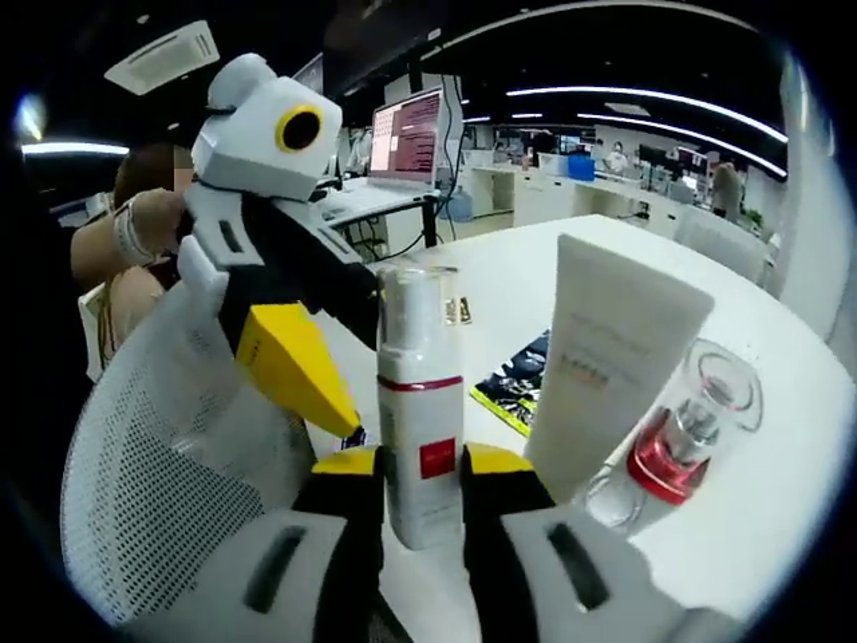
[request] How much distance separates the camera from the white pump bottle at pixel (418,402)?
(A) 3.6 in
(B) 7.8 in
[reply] (A) 3.6 in
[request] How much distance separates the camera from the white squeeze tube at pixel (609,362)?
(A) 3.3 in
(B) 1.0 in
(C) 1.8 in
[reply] (A) 3.3 in
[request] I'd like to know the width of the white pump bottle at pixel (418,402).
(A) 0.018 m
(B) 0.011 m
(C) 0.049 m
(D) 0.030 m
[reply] (D) 0.030 m
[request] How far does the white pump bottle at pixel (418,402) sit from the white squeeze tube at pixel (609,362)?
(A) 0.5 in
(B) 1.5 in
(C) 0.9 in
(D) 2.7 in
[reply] (D) 2.7 in
